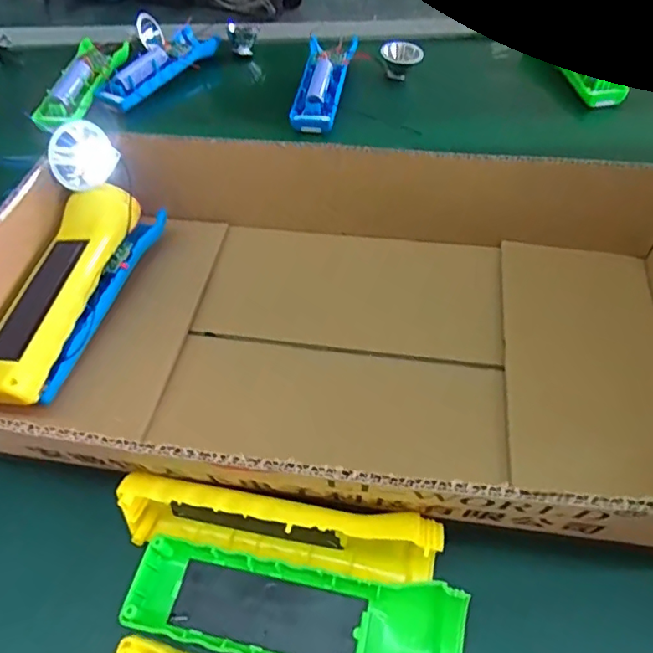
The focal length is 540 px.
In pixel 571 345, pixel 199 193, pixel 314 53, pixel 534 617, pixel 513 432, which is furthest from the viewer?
pixel 314 53

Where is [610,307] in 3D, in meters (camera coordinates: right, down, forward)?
(0.185, -0.012, 0.351)

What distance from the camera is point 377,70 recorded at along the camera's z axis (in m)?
0.568

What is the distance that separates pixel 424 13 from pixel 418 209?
1.338 feet

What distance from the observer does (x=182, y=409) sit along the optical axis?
326 mm

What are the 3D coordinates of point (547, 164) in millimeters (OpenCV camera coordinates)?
(135, -99, 329)

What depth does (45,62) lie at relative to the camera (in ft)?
2.127

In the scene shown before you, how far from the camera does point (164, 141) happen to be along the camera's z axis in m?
0.357

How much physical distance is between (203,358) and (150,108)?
350 millimetres

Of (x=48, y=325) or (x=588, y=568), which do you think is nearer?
(x=588, y=568)

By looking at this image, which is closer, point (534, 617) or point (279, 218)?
point (534, 617)

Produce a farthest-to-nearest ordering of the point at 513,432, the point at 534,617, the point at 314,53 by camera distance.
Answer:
the point at 314,53, the point at 513,432, the point at 534,617

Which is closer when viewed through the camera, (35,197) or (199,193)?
(35,197)

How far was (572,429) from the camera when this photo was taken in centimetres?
30.3

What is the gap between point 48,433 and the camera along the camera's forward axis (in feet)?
0.755

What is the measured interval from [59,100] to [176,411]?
37.0 cm

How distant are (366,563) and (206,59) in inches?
21.35

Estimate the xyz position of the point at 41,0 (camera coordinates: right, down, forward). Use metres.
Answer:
(-0.368, -0.421, 0.695)

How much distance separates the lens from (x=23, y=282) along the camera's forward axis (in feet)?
1.100

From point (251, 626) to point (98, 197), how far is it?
0.271m

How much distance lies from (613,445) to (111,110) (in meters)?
0.522

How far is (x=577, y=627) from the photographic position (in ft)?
0.837

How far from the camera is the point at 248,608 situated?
25.9 centimetres
